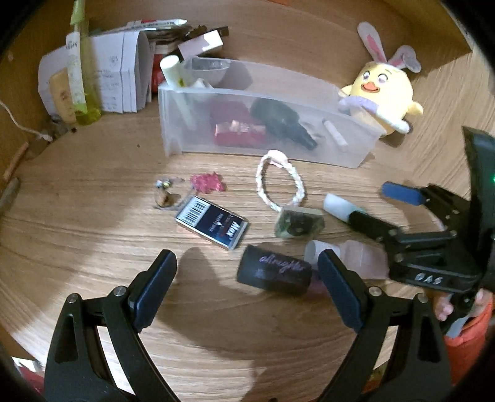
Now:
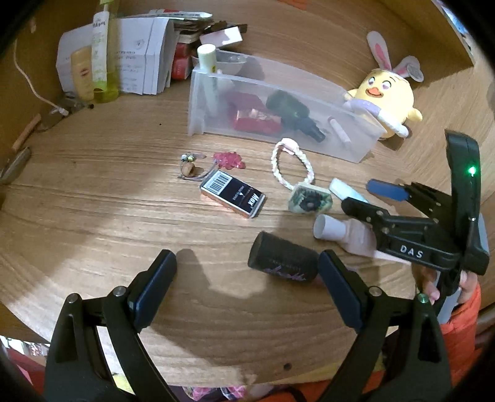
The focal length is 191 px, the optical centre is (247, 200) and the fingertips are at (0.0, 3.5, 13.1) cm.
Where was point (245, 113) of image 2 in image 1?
[225, 126]
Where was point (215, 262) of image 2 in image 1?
[195, 300]
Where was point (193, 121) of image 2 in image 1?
[168, 141]
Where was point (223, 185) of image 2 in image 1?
[200, 215]
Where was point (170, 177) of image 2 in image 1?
[146, 208]
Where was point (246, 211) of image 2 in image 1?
[225, 244]
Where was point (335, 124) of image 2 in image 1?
[330, 126]
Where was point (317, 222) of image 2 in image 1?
[307, 248]
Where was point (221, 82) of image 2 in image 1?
[191, 96]
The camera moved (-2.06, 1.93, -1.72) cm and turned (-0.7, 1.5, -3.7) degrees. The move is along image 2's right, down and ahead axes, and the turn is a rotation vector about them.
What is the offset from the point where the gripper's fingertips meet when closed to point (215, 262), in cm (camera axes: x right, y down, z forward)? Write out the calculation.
Match in image 1: (195, 300)
Lens distortion: too large to triangulate
Depth ≈ 12.6 cm
Right of the camera ≈ -2.2 cm
Down from the camera ≈ 4.3 cm
Offset = (right, down, depth) − fingertips = (-2.2, 4.3, 12.6) − (0.0, 3.5, 13.1) = (-2.2, 0.8, -0.5) cm
If I closed now, would that point be between the fingertips? maybe
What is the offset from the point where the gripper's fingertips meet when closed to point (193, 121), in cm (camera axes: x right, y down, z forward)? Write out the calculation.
Match in image 1: (168, 141)
Lens distortion: small
Without the rotation = (168, 141) rotated by (0.7, -1.5, 3.7) degrees = (166, 133)
Disparity in x = 166 − 193 = -27 px
Pixels from centre = 166 − 247 = -81 px
Depth = (focal length × move right − pixels from centre × move ahead) / disparity = (191 × (-2.06) − (-81) × (-1.72)) / (-27) = (-393.46 − 139.32) / (-27) = -532.78 / (-27) = 19.7 cm
Right of the camera ≈ -6.1 cm
Down from the camera ≈ -8.9 cm
Offset = (right, down, depth) − fingertips = (-6.1, -8.9, 19.7) − (0.0, 3.5, 13.1) = (-6.1, -12.4, 6.6) cm
If I closed now, would that point be between the fingertips? no
